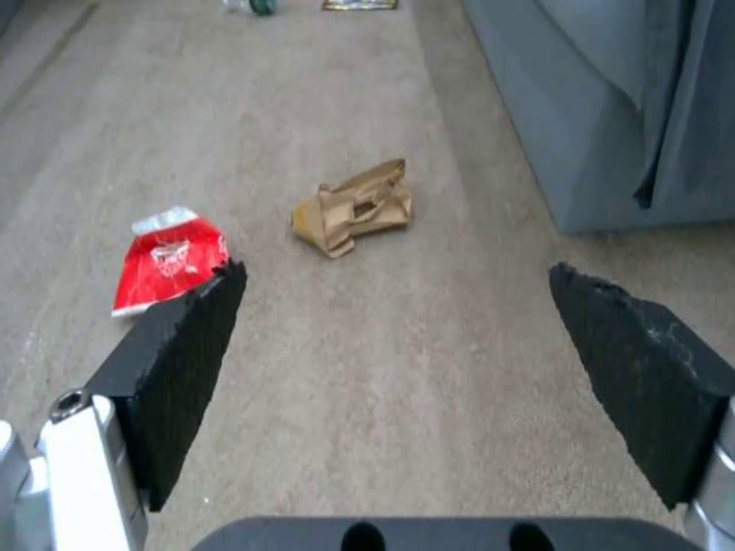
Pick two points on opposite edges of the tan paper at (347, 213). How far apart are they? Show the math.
Real span ≈ 17.1 cm
Opposite edges: (294, 233), (409, 192)
Span in the image = √((409 - 294)² + (233 - 192)²) = 122 px
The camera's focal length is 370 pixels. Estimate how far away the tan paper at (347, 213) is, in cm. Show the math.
Distance from the camera = focal length · real span / span in the image = 370 · 17.1 / 122 = 51.9 cm
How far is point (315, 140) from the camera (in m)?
0.682
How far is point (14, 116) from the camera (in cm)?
81.6
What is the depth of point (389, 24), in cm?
91.0
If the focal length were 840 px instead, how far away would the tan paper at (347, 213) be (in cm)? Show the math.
Distance from the camera = focal length · real span / span in the image = 840 · 17.1 / 122 = 117.7 cm
